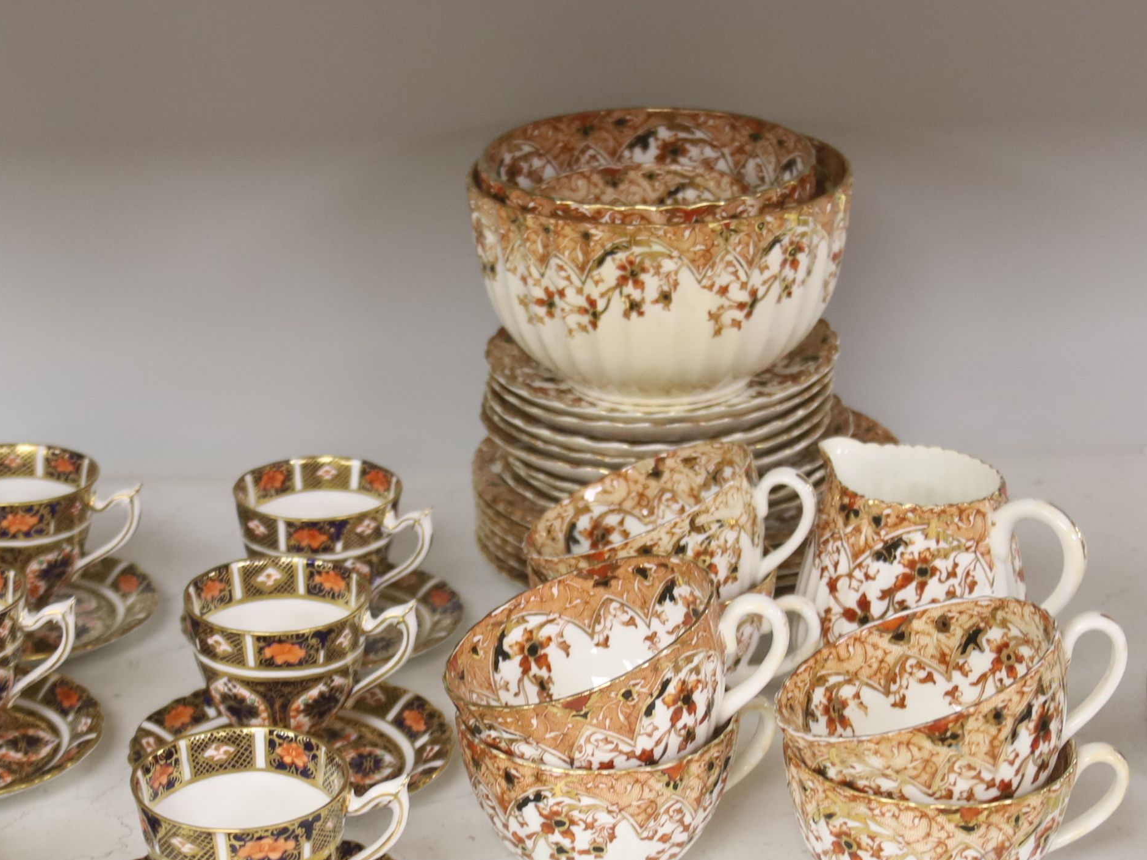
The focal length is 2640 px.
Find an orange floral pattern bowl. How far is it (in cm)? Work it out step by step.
Pixel: (662, 290)
Opposite edges: (490, 301), (834, 279)
Size in the image = √((834 − 490)² + (301 − 279)²) = 345 px
Real size ≈ 13.0 cm
Depth = focal length × real size ÷ size in the image = 2640 × 13.0 ÷ 345 = 99.5 cm
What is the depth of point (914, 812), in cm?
84.3
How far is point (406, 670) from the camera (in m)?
1.05
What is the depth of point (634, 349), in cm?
100.3
